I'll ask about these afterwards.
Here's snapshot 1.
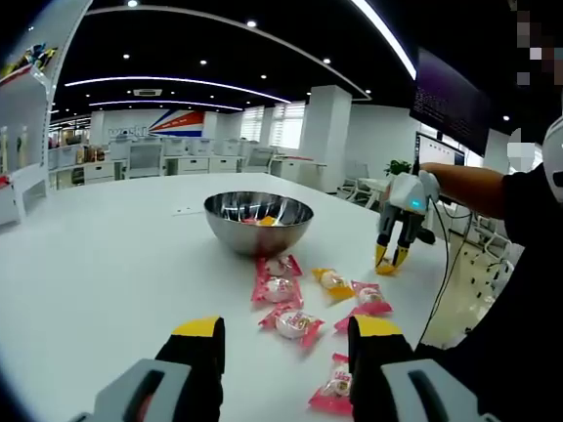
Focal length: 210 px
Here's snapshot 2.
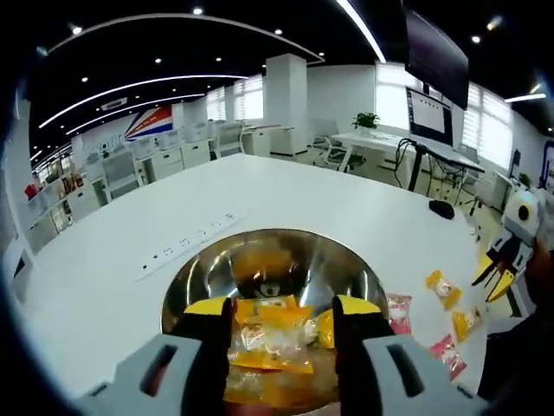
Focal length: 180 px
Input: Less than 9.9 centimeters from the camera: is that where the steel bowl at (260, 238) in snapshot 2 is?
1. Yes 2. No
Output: 2.
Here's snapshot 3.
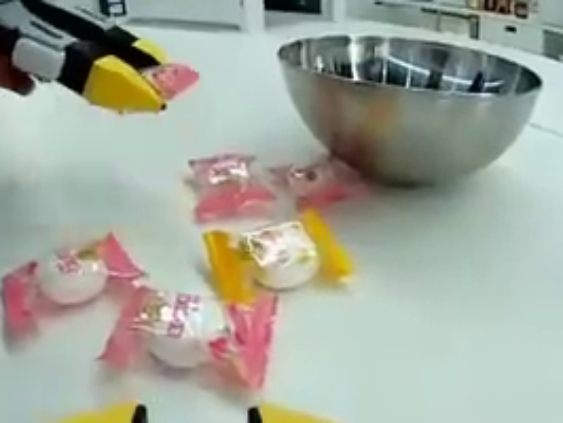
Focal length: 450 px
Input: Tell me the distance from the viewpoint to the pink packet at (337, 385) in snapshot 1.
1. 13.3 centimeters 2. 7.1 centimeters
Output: 1.
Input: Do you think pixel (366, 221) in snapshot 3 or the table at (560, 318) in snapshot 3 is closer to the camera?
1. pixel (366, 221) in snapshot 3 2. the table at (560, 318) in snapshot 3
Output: 2.
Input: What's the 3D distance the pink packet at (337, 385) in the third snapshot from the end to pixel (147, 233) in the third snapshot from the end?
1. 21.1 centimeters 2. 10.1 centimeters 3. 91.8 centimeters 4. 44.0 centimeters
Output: 4.
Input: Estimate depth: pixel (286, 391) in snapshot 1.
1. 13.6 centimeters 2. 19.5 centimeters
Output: 1.
